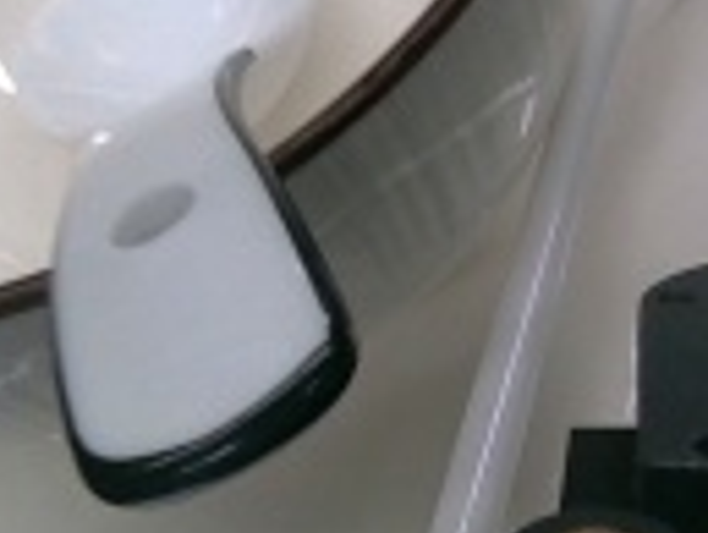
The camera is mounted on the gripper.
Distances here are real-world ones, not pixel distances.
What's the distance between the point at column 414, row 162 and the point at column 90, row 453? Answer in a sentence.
They're about 4.5 centimeters apart.
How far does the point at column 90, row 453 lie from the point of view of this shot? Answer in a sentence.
That's 7.2 centimeters.
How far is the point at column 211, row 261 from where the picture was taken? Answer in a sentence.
That's 7.9 centimeters.
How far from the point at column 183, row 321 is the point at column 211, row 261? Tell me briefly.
0.5 centimeters or so.
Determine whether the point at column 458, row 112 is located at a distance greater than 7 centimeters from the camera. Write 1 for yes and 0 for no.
1
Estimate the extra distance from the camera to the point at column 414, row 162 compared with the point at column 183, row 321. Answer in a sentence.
My estimate is 3.1 centimeters.
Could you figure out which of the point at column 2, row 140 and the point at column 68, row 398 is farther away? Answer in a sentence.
The point at column 2, row 140 sits farther back.
